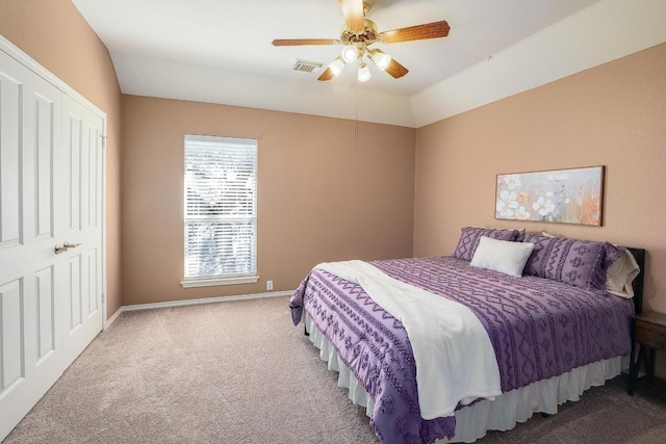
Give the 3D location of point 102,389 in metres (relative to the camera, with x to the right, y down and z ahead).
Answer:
(-1.60, 1.17, 2.28)

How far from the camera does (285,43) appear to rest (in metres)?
2.53

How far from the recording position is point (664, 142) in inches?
96.2

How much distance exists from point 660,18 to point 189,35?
12.3ft

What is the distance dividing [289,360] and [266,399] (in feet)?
1.80

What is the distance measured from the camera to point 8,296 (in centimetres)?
182

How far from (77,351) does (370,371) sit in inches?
98.3

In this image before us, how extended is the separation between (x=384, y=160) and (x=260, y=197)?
1967 mm

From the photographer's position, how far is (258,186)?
14.2 ft

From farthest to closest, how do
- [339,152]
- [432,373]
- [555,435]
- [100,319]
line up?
[339,152], [100,319], [555,435], [432,373]

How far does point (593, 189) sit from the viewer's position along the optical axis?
9.50 ft

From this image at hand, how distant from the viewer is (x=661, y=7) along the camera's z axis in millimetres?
2268

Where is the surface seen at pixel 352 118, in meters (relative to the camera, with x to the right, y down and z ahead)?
(0.28, -1.51, 4.75)

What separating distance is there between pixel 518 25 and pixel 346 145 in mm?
2504

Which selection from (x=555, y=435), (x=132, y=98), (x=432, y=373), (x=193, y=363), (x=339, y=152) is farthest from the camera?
(x=339, y=152)

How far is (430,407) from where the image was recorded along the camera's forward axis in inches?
60.8

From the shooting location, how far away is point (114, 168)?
3.56m

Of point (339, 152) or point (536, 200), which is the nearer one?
point (536, 200)

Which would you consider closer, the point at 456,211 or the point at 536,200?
the point at 536,200

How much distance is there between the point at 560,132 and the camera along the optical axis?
317 centimetres

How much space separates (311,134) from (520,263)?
3.03 metres

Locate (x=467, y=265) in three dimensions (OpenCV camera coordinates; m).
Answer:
(1.40, 0.45, 3.39)

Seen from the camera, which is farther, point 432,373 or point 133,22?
point 133,22
